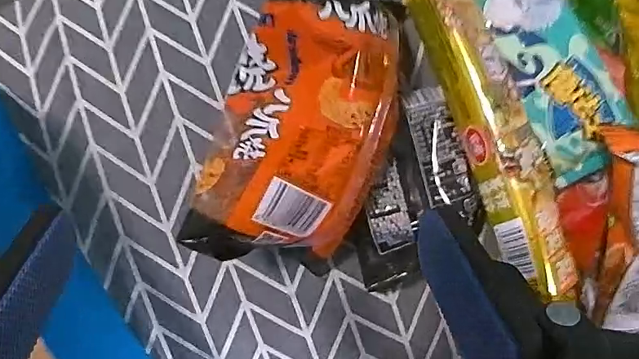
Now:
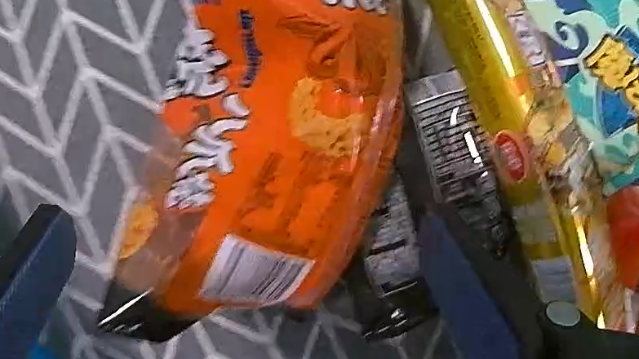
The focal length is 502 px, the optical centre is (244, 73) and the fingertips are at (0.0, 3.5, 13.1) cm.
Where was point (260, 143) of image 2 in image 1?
[297, 120]
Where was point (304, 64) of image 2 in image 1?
[330, 68]
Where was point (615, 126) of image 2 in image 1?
[563, 131]
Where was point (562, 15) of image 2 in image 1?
[523, 48]
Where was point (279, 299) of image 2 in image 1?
[306, 233]
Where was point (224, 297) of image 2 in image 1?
[269, 223]
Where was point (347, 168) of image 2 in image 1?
[357, 136]
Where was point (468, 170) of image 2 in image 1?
[445, 157]
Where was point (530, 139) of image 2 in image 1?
[490, 132]
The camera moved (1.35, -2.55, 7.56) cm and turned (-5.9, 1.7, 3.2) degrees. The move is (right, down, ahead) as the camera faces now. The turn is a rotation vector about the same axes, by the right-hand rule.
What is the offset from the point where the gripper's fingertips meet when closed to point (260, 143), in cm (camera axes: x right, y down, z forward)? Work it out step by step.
Match in image 1: (297, 120)
Lens distortion: small
Corrected for the turn = (297, 120) rotated by (5.9, -1.7, -3.2) degrees = (283, 66)
Parallax in y = 66 - 143 = -77 px
Pixels from centre = 66 - 73 = -7 px
Depth = (focal length * move down - pixels from centre * move ahead) / parallax = (502 * (-2.55) - (-7) * 7.56) / (-77) = (-1280.1 - (-52.92)) / (-77) = -1227.18 / (-77) = 15.9 cm
Right of the camera = (x - centre x) * depth / focal length = (260 - 244) * 15.9 / 502 = 0.5 cm
Down from the camera = (y - centre y) * depth / focal length = (143 - 73) * 15.9 / 502 = 2.2 cm
Offset = (right, down, depth) - fingertips = (0.5, 2.2, 15.9) - (0.0, 3.5, 13.1) = (0.5, -1.3, 2.8) cm
Between the fingers? no
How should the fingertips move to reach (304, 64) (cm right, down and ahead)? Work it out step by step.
Match in image 1: (330, 68)
Lens distortion: small
Corrected for the turn = (330, 68) rotated by (5.9, -1.7, -3.2) degrees = (313, 12)
Parallax in y = 12 - 64 = -52 px
Pixels from centre = 12 - 73 = -61 px
Depth = (focal length * move down - pixels from centre * move ahead) / parallax = (502 * (-2.55) - (-61) * 7.56) / (-52) = (-1280.1 - (-461.16)) / (-52) = -818.94 / (-52) = 15.7 cm
Right of the camera = (x - centre x) * depth / focal length = (304 - 244) * 15.7 / 502 = 1.9 cm
Down from the camera = (y - centre y) * depth / focal length = (64 - 73) * 15.7 / 502 = -0.3 cm
Offset = (right, down, depth) - fingertips = (1.9, -0.3, 15.7) - (0.0, 3.5, 13.1) = (1.9, -3.8, 2.6) cm
Between the fingers? no
